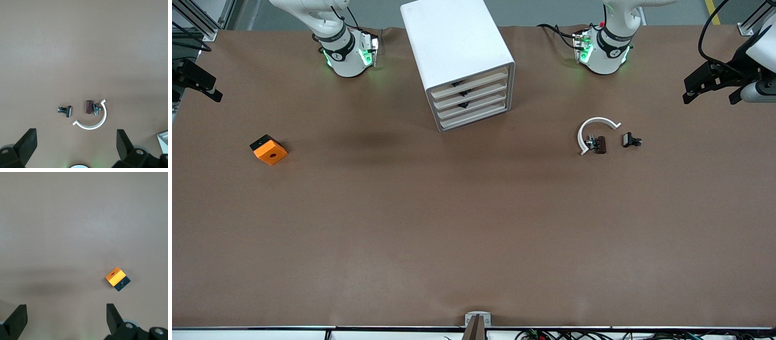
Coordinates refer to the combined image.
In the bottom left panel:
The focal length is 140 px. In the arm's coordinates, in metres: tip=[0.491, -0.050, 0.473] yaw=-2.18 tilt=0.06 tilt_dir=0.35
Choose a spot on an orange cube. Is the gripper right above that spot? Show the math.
Orange cube: at (117, 278)
Where the gripper would land: (77, 261)
Gap right in the picture ≈ 0.167 m
Gap up in the picture ≈ -0.069 m
Picture right, in the arm's axes = (cos(yaw), sin(yaw)) = (cos(-2.18), sin(-2.18)) = (-0.572, -0.820)
Picture up, in the arm's axes = (-sin(yaw), cos(yaw)) = (0.820, -0.572)
Move = gap right × picture right + gap up × picture up = 0.167 × (-0.572, -0.820) + (-0.069) × (0.820, -0.572) = (-0.152, -0.097) m
New position = tip + move = (0.491, -0.050) + (-0.152, -0.097) = (0.339, -0.147) m
Length of the move = √((-0.152)² + (-0.097)²) = 0.180 m
Lined up (within 0.02 m)? 0.180 ≥ 0.02, so no
